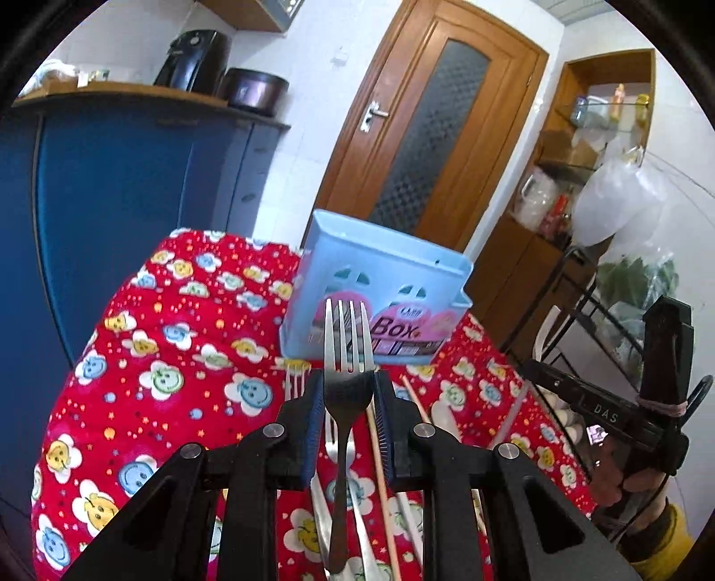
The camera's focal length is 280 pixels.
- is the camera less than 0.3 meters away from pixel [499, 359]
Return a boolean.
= false
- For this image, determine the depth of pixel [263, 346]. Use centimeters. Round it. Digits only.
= 28
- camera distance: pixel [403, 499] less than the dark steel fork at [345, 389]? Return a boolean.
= false
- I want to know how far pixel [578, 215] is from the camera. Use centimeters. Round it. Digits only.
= 57
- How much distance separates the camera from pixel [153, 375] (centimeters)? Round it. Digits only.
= 18
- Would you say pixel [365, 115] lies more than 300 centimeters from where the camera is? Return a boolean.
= false
